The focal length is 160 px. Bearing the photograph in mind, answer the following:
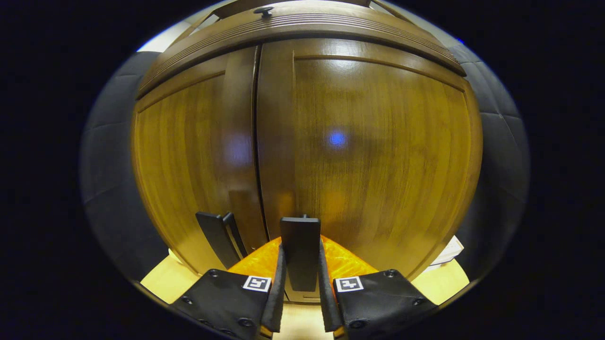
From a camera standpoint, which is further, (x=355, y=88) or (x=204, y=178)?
(x=204, y=178)

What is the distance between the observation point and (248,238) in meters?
0.150

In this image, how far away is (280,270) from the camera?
0.258 feet

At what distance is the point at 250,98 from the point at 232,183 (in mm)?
89

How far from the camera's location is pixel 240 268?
0.245 feet

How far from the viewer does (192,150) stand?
12.4cm

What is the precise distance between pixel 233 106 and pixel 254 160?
2.28 inches

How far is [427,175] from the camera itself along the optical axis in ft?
0.374

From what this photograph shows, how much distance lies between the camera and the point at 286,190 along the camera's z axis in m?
0.129

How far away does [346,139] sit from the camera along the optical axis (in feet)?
0.372

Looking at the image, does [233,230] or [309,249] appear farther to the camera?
[233,230]

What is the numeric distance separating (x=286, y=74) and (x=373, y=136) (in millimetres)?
93

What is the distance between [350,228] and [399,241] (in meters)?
0.077

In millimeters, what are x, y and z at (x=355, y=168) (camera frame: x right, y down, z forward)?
(43, -5, 120)

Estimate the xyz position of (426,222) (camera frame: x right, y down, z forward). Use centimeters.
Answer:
(14.9, 6.7, 13.0)

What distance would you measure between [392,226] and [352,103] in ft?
0.474

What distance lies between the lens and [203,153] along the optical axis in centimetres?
12.4

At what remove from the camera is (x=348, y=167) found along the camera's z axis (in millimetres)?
120

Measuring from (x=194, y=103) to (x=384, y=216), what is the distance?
23.6 centimetres

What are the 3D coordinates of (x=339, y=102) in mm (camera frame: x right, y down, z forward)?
(28, -63, 105)

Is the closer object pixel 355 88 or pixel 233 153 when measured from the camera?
pixel 355 88
